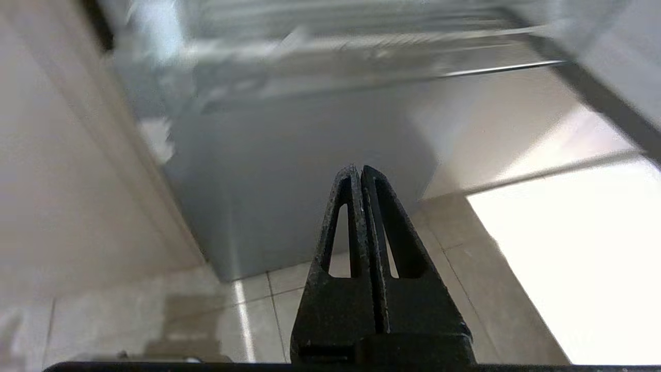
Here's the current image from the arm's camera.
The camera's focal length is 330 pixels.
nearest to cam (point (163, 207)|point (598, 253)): point (163, 207)
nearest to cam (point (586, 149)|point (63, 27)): point (63, 27)
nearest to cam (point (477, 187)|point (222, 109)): point (222, 109)
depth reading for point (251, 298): 1.02 meters
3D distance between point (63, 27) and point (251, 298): 0.82 meters
